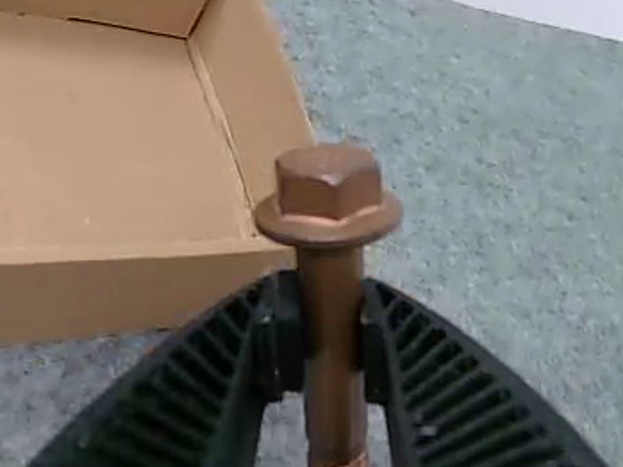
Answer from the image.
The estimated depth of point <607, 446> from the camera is 436 mm.
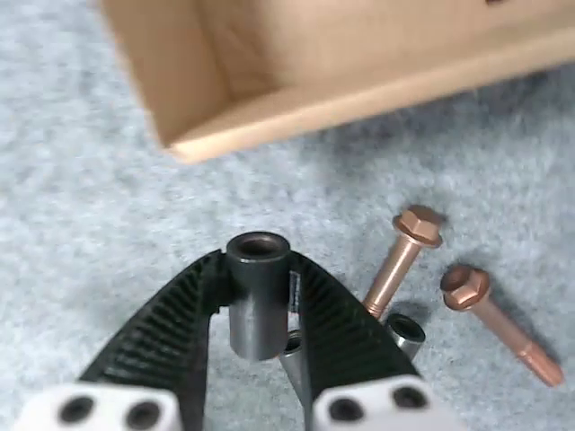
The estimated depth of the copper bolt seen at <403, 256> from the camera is 155 mm.
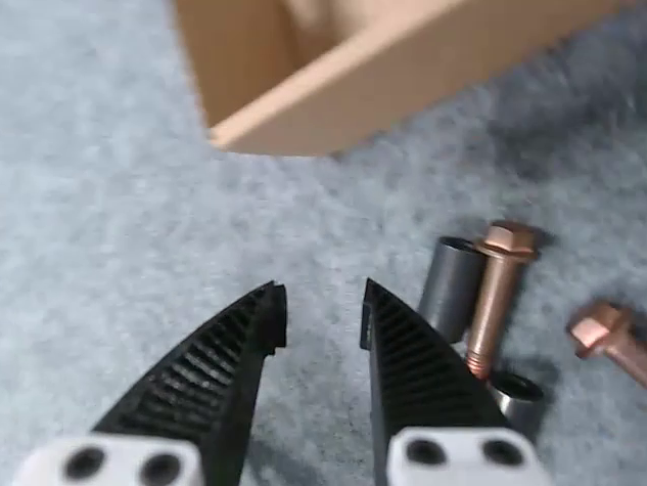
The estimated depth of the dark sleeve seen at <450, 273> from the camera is 146 mm.
